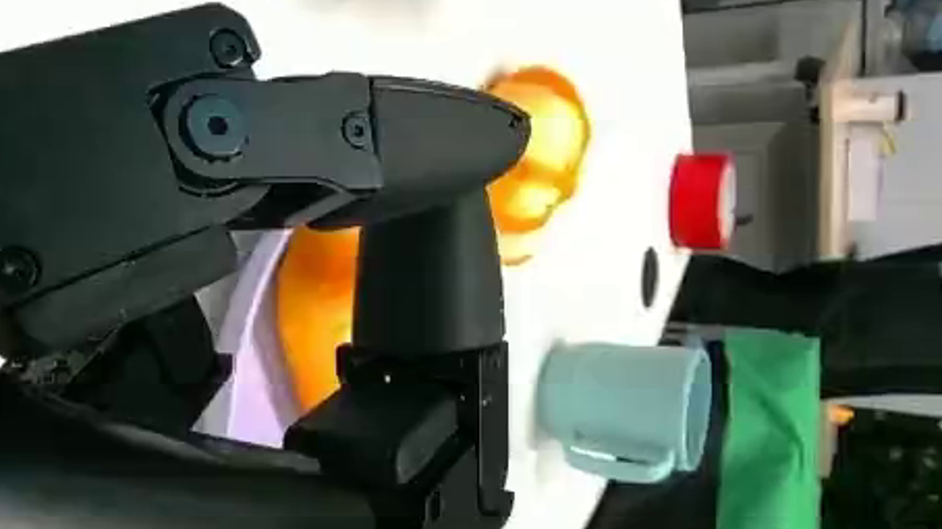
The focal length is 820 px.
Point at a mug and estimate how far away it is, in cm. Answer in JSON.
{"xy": [623, 407], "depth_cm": 49.6}
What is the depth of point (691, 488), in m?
1.02
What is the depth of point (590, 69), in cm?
57.0
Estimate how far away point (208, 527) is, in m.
0.07
